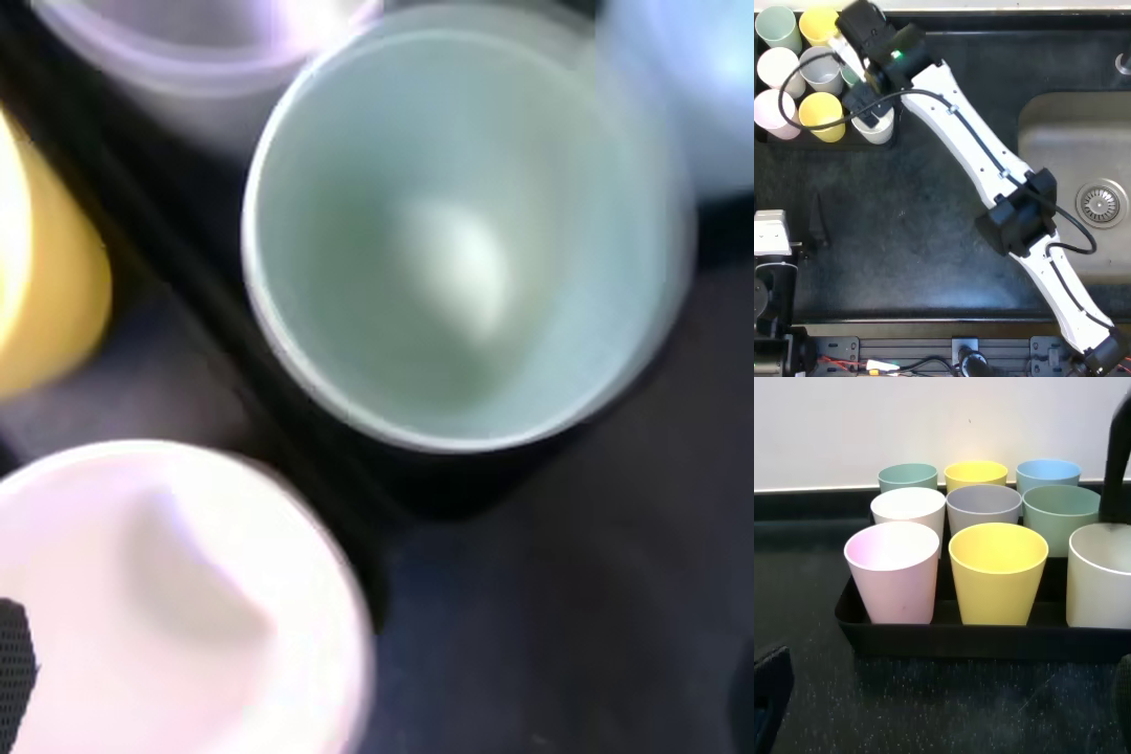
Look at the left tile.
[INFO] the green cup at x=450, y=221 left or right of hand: right
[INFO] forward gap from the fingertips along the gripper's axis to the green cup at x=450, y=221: 5.3 inches
